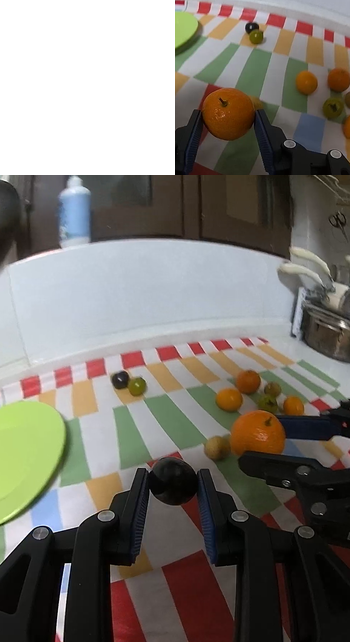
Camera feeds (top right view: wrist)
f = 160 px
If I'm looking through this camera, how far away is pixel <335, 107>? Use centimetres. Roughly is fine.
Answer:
20 cm
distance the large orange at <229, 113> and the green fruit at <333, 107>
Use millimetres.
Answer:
156 mm
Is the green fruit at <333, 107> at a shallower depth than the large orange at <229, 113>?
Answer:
no
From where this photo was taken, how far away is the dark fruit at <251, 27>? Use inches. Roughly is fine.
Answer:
13 in
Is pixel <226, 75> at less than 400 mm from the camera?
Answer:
yes
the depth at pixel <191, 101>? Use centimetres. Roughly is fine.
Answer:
20 cm
